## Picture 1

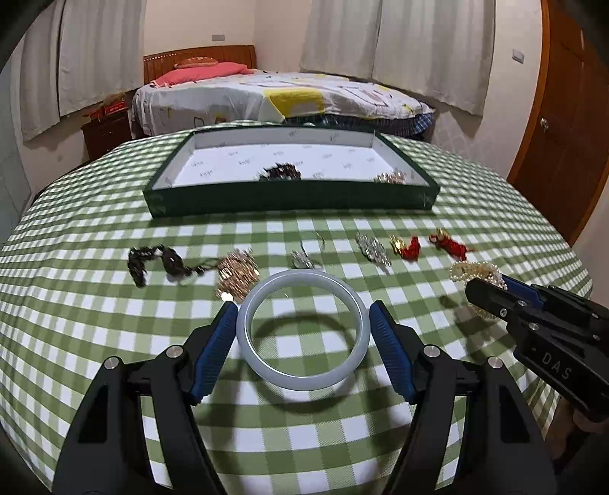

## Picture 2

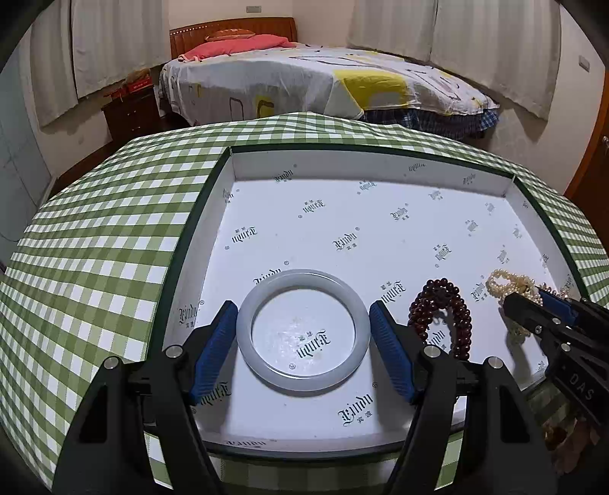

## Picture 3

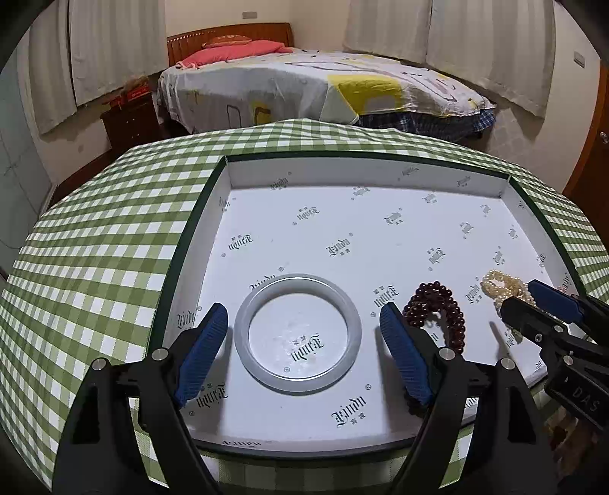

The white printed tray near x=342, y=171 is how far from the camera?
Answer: Around 0.206 m.
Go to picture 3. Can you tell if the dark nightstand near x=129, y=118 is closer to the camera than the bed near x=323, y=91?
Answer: no
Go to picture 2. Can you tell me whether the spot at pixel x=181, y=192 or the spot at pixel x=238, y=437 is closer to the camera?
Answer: The spot at pixel x=238, y=437 sits closer.
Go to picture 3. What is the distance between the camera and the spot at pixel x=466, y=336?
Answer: 0.116 m, roughly.
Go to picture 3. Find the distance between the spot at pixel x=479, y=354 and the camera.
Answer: Depth: 0.107 m.
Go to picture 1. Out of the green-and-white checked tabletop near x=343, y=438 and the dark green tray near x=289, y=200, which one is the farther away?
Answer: The dark green tray is more distant.
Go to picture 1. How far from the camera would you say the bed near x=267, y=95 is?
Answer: Depth: 0.512 m.
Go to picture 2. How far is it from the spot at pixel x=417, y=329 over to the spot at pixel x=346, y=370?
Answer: roughly 0.044 m
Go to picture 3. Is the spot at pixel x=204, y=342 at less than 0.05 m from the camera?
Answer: no
